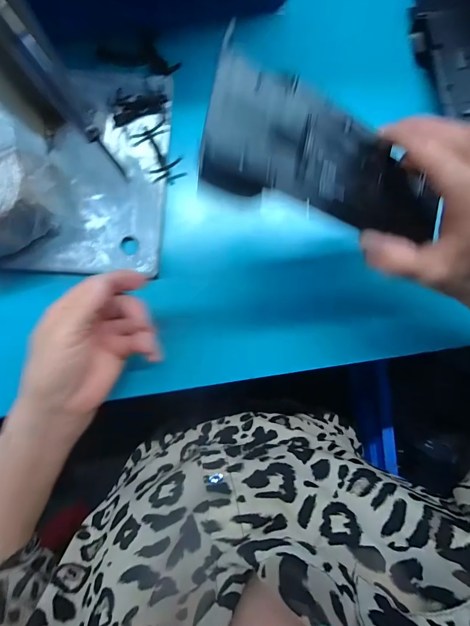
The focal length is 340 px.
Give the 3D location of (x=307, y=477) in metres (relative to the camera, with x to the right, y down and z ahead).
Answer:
(0.060, 0.134, 0.277)

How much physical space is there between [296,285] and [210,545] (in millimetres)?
243

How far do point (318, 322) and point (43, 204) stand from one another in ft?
0.914

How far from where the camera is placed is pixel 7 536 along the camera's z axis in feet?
0.925

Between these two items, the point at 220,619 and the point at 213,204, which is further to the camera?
the point at 213,204

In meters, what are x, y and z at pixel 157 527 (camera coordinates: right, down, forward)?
(-0.062, 0.170, 0.269)

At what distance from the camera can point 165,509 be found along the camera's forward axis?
283 millimetres

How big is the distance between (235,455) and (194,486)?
47mm

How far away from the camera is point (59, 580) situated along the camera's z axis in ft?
0.846

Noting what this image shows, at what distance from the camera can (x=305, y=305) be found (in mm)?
358

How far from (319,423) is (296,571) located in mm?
276

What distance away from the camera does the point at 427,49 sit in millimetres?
338

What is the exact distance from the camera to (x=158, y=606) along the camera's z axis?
0.210 m

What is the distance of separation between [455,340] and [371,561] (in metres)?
0.200

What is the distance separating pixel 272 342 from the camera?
365mm

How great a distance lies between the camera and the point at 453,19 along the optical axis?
13.32 inches

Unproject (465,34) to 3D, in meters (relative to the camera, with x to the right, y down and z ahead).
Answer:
(0.229, -0.277, 0.338)

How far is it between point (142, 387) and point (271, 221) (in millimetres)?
211

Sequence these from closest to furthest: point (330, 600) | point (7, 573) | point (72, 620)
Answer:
point (330, 600) → point (72, 620) → point (7, 573)

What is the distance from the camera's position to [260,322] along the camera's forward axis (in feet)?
1.212

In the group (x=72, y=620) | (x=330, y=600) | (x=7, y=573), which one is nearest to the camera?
(x=330, y=600)

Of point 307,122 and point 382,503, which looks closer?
point 307,122
